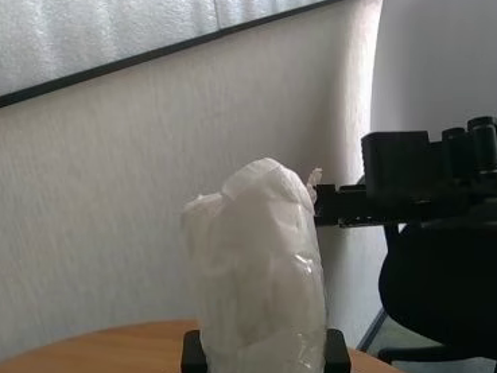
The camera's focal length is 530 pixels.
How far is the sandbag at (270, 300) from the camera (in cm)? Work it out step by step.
True span ≈ 3.8 cm
Endpoints: (198, 303), (324, 298)
Apparent span = √((324 − 198)² + (303 − 298)²) = 126 px
Depth = focal length × true span / apparent span = 530 × 3.8 / 126 = 16.0 cm
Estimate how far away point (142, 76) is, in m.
0.70
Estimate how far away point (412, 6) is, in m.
1.17
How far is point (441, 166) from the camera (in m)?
0.15
